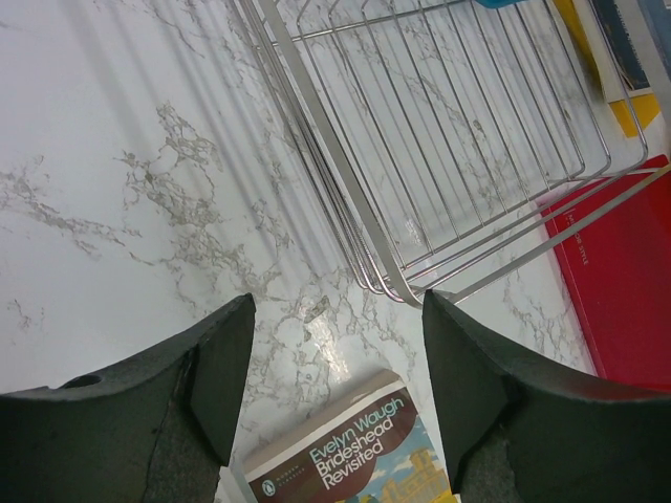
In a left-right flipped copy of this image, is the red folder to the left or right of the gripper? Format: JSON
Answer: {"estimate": "left"}
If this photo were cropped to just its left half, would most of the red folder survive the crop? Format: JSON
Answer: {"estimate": "no"}
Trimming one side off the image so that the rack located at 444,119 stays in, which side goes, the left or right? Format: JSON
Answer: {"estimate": "left"}
